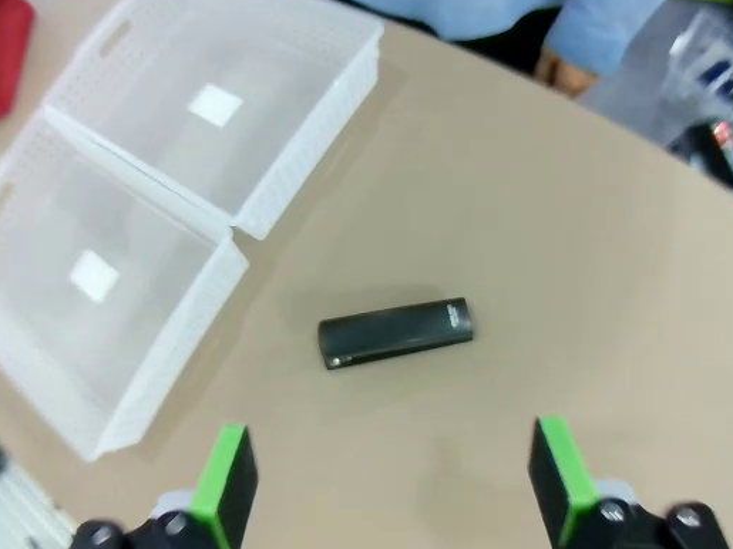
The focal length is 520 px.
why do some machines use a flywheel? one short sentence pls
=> A flywheel stores rotational energy and smooths out changes in speed.
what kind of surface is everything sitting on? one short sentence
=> It's a plain beige tabletop.
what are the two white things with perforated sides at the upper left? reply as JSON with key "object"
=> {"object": "plastic baskets"}
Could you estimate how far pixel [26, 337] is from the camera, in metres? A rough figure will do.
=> Pixel [26, 337] has a depth from the camera of 0.45 meters.
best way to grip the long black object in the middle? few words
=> Across its narrow width, near the middle
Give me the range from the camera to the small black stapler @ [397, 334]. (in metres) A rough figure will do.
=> The depth of the small black stapler @ [397, 334] is 0.36 meters.
